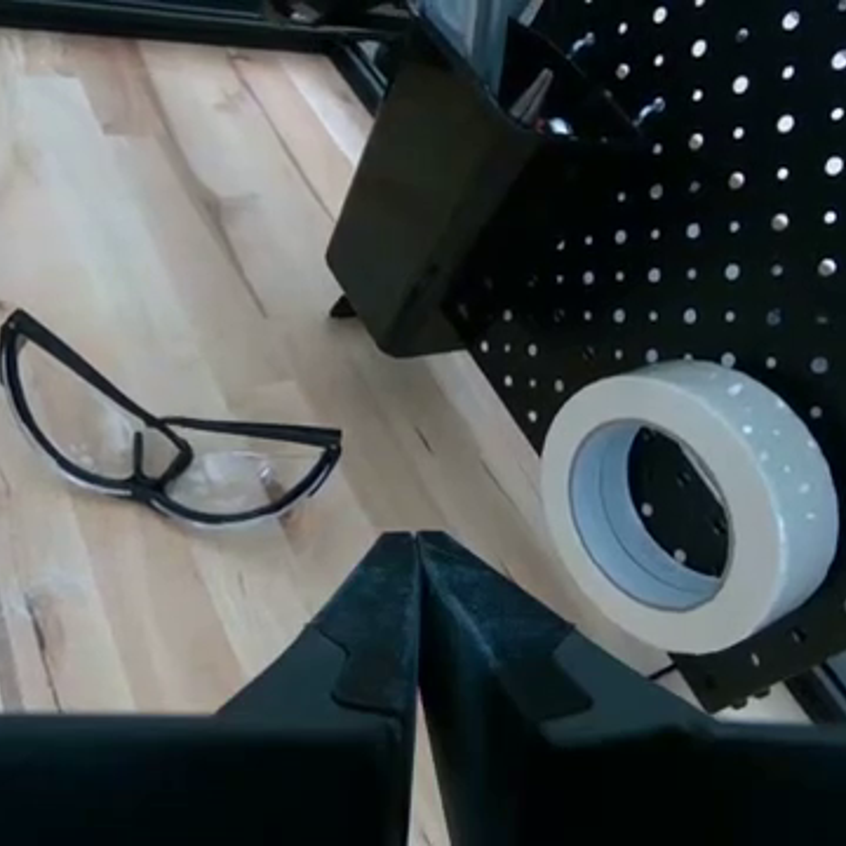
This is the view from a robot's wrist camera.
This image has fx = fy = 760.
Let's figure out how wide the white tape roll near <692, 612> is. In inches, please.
4 in

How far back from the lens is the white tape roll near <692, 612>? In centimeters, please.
29 cm

